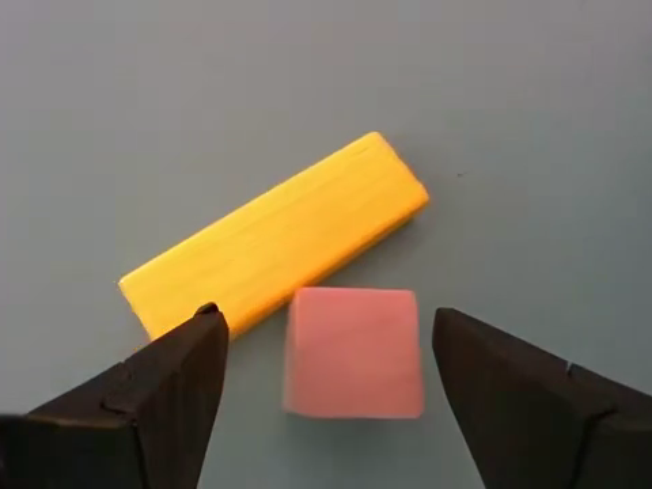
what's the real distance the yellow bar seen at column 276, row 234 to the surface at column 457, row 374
5.9 centimeters.
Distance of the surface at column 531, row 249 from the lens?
15.7 centimeters.
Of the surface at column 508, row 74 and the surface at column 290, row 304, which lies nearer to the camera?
The surface at column 290, row 304.
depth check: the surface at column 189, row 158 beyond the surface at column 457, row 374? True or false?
True.
